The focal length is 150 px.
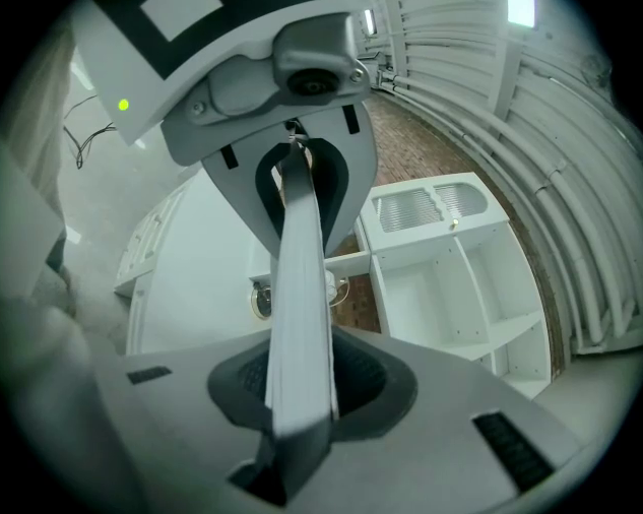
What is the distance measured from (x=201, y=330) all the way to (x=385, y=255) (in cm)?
63.1

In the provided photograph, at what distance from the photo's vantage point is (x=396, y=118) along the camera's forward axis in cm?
139.9

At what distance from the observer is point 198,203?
0.417 m

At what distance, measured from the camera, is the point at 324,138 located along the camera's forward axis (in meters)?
0.064

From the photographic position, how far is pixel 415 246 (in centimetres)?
49.5

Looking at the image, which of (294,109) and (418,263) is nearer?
(294,109)

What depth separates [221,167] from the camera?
0.204 ft

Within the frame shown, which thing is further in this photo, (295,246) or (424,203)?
(424,203)

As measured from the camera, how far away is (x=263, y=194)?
0.265 ft

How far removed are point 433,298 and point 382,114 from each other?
2288 mm

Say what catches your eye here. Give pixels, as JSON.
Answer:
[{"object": "ceiling lamp", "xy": [520, 8]}, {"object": "book", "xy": [299, 331]}]

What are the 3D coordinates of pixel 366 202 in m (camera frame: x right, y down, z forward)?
(0.181, -0.219, 0.587)

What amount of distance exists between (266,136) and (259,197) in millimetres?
32

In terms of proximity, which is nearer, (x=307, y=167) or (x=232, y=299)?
(x=307, y=167)

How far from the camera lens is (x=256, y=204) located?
0.081 meters

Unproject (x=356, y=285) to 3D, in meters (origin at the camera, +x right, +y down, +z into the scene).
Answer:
(0.178, 0.150, 0.777)

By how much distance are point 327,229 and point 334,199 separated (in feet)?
0.070

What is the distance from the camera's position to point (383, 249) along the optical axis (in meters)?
0.496
